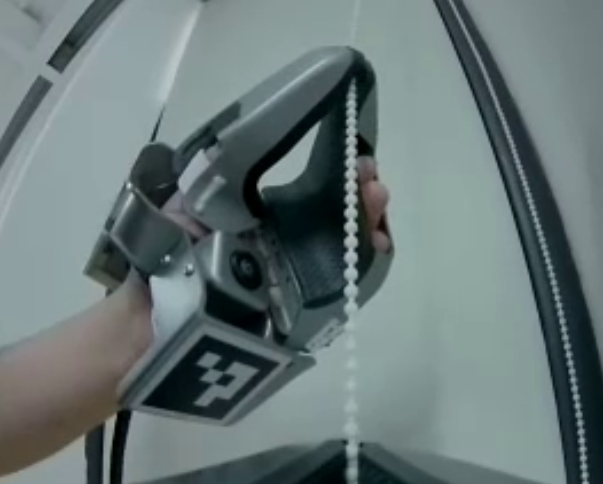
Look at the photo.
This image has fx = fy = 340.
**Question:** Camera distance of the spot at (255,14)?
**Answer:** 0.836 metres

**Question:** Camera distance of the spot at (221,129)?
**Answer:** 0.162 metres

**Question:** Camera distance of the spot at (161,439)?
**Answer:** 0.458 metres

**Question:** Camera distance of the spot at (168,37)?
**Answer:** 0.996 metres

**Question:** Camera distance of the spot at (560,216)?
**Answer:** 0.253 metres

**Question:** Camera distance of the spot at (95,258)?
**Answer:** 0.203 metres

